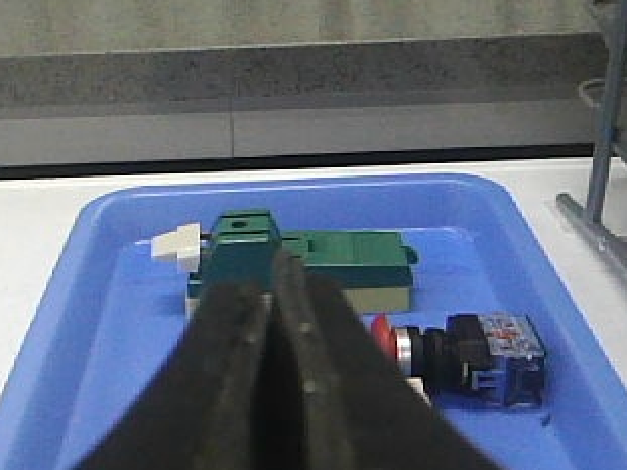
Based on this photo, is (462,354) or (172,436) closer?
(172,436)

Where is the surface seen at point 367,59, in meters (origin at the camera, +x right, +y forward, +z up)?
(0.039, 0.704, 0.126)

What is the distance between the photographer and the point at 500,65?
0.709 meters

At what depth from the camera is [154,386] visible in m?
0.096

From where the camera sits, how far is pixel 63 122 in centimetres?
72.2

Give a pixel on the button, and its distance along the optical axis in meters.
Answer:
(478, 354), 0.455 meters

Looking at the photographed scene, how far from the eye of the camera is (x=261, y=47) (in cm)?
70.1

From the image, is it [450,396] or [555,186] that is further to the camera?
[555,186]

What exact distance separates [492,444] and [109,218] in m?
0.281

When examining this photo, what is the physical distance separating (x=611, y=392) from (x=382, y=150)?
350 mm

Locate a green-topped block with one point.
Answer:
[297, 259]

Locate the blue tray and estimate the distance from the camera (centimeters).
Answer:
(589,434), 42.1 centimeters

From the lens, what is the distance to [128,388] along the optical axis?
0.485 meters

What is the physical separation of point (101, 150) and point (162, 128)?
5.0 cm

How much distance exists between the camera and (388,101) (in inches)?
28.46

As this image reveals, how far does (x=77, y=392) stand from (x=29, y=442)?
0.199 feet

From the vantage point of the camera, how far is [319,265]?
529 mm

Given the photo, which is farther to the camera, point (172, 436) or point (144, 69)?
point (144, 69)

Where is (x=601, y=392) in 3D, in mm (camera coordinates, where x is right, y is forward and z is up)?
(118, 425, -63)

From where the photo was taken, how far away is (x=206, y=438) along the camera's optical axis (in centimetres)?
8.5
